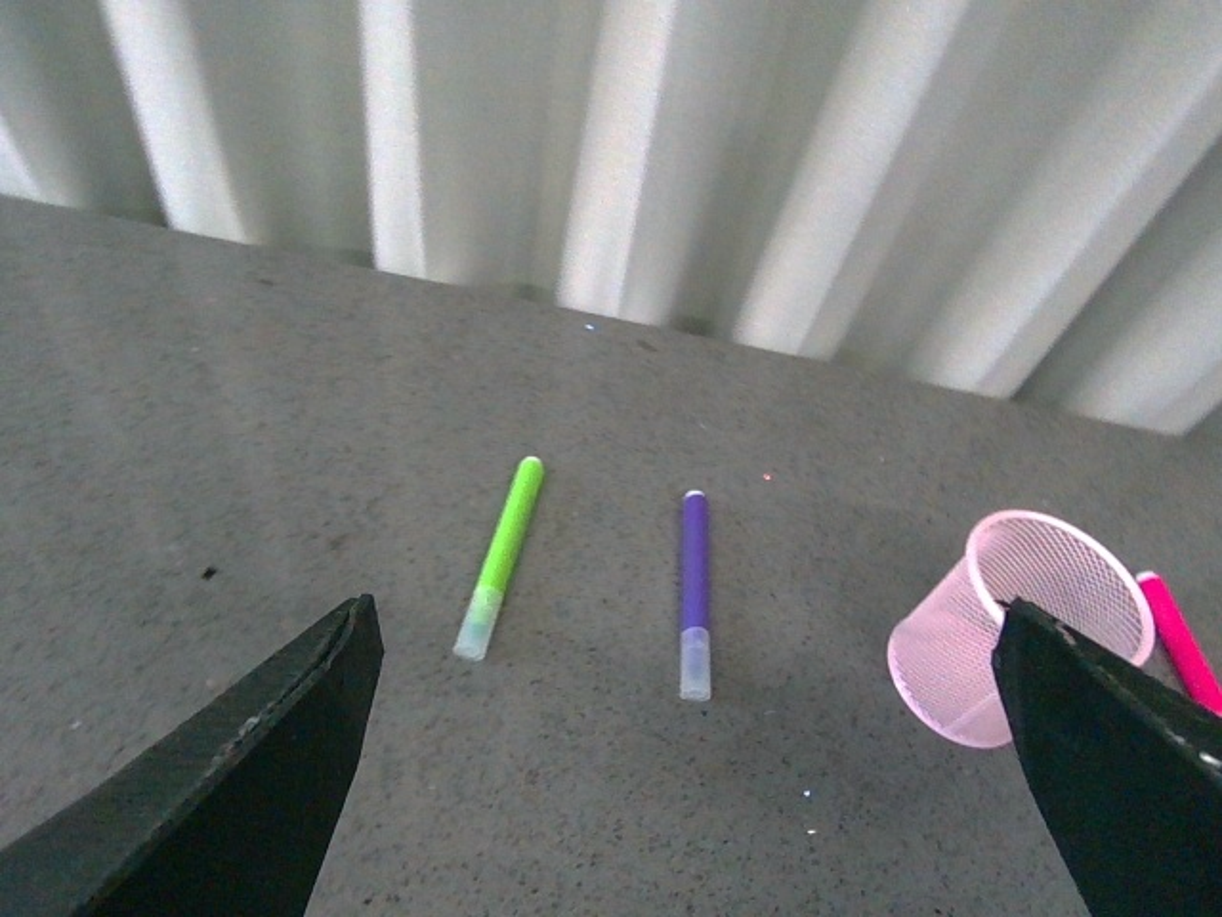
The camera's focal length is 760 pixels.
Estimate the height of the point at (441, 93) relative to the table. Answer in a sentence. It's 14.7 cm up.
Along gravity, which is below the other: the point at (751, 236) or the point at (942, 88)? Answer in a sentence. It's the point at (751, 236).
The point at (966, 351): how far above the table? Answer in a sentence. Its height is 3.4 cm.
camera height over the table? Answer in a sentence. It's 35.3 cm up.
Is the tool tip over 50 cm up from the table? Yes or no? no
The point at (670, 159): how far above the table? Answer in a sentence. It's 13.6 cm up.
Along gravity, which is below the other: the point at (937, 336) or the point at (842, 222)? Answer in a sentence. It's the point at (937, 336).
